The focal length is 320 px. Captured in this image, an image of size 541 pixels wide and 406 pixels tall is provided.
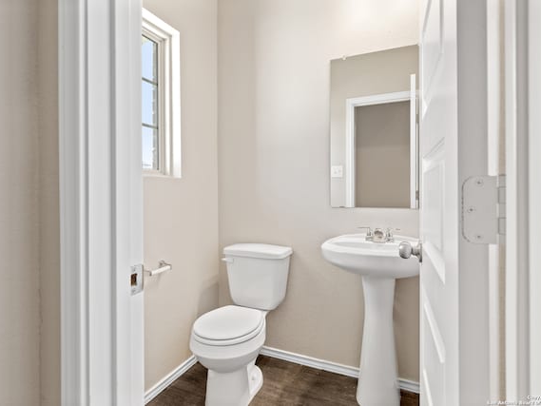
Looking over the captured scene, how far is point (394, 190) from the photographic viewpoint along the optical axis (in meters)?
1.87

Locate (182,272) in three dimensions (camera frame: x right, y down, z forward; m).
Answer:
(-0.54, 0.43, 1.98)

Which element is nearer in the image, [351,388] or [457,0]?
[457,0]

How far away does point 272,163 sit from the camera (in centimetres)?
217

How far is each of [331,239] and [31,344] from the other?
1546 mm

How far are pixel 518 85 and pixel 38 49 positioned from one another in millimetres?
835

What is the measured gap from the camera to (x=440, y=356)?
2.25 feet

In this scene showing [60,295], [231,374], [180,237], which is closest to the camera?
[60,295]

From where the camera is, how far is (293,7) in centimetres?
208

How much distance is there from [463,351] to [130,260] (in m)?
0.64

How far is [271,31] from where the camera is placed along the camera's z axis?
215 cm

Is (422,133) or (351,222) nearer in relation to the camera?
(422,133)

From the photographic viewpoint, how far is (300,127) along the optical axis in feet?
6.85

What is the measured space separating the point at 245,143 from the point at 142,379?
174 cm

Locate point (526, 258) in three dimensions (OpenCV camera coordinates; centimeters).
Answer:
(28, 6, 36)

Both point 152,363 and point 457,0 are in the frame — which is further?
point 152,363

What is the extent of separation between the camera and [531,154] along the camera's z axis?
356 mm

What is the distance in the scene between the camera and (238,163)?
2284 millimetres

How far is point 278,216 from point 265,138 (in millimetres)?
532

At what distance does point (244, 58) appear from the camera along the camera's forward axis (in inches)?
88.1

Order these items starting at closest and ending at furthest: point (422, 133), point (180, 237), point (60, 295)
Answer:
point (60, 295) < point (422, 133) < point (180, 237)

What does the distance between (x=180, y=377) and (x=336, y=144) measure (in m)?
1.70

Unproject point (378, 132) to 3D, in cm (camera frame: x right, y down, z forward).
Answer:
(63, -41, 191)
